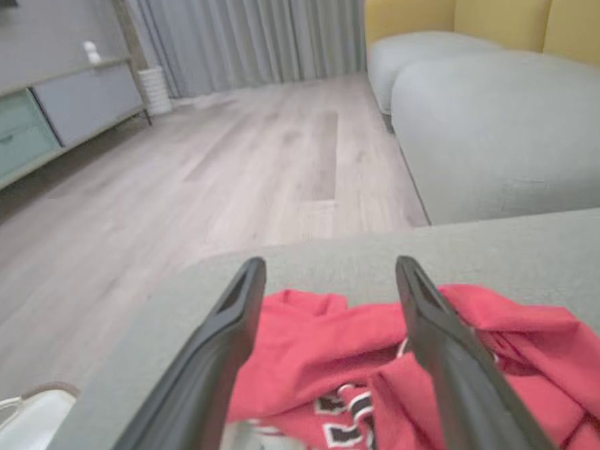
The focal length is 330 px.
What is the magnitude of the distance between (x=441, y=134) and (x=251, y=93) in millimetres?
2669

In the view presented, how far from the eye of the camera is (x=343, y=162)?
1454 millimetres

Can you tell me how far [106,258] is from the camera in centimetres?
111.5

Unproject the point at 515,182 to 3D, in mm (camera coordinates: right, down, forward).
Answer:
(326, -65, 472)

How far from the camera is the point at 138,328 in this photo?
0.995 ft

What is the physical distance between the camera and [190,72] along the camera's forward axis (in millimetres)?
3356

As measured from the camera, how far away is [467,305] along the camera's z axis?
0.18 m

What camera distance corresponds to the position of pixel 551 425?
5.09 inches

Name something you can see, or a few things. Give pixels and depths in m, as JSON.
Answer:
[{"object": "garment", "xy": [319, 330], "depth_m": 0.185}]

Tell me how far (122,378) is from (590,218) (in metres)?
0.45

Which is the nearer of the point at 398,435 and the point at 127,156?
the point at 398,435

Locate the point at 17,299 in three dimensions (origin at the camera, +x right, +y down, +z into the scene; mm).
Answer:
(-835, 221, 1010)

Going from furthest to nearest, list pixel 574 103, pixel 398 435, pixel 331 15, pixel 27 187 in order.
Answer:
pixel 331 15 → pixel 27 187 → pixel 574 103 → pixel 398 435

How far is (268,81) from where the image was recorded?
3.35m

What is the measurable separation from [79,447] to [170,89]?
3.74m

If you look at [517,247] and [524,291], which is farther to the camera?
[517,247]

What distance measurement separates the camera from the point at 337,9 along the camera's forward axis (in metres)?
2.97

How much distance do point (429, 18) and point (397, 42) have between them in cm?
53.7
